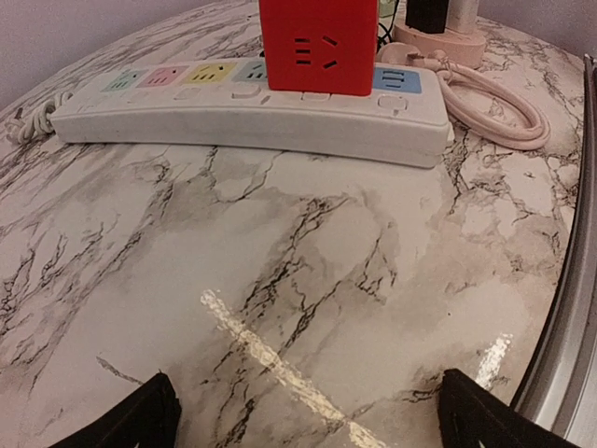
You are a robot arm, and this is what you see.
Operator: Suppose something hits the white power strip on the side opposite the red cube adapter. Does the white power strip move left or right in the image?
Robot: right
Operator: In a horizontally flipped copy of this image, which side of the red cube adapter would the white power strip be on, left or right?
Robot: right
